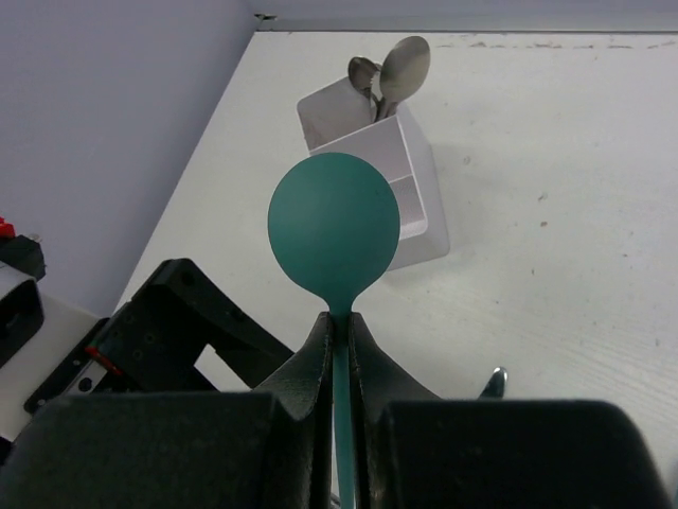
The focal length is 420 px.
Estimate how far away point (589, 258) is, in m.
0.36
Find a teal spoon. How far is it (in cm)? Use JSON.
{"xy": [333, 211], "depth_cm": 12.8}
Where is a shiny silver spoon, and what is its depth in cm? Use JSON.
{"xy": [406, 66], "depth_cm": 31.4}
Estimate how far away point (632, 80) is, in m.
0.39
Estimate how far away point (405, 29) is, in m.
0.55
